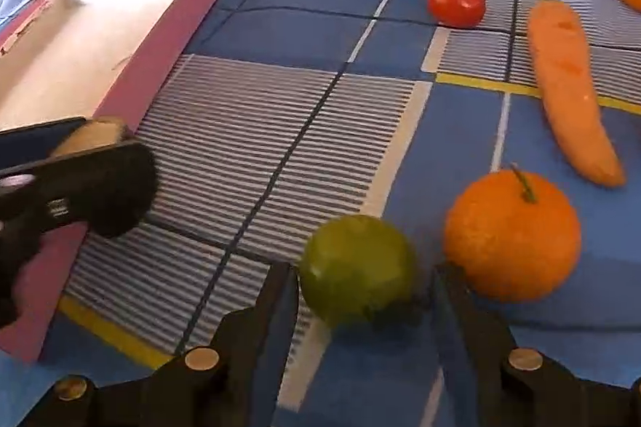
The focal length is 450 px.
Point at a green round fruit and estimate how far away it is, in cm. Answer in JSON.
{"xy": [357, 265], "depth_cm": 11.4}
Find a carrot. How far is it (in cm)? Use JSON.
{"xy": [559, 48], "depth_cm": 17.4}
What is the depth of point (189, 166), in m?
0.181
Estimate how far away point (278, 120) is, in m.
0.196
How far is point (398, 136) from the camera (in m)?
0.180
